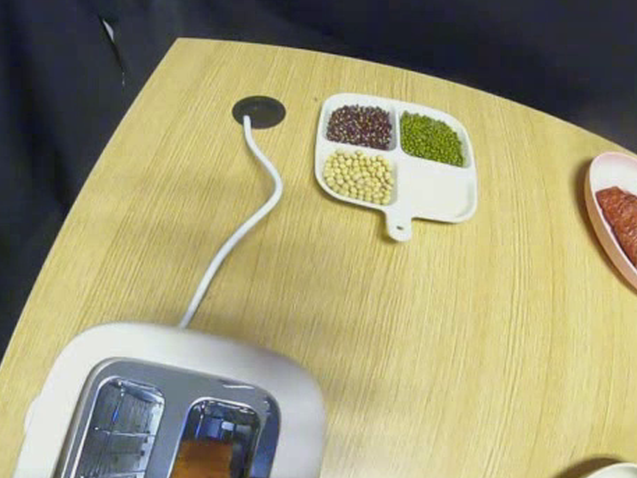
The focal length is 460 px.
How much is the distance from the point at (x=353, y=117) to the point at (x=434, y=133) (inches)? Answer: around 3.4 in
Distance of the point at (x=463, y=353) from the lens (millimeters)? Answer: around 356 mm
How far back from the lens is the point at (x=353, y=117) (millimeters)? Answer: around 466 mm
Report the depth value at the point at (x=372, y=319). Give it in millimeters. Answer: around 363 mm
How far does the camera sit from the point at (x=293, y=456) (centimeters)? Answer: around 15.5 cm
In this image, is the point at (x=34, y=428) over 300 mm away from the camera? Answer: no
